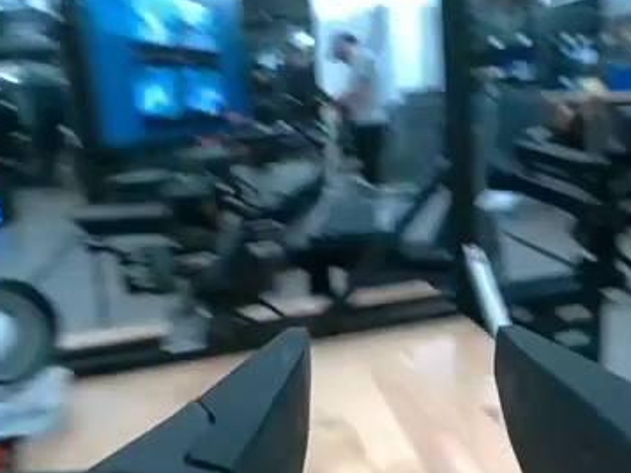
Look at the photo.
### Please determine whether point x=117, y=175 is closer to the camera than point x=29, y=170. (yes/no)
Yes

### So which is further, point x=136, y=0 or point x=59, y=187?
Point x=59, y=187

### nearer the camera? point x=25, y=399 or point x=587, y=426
Point x=587, y=426

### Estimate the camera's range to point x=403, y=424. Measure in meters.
0.59 metres

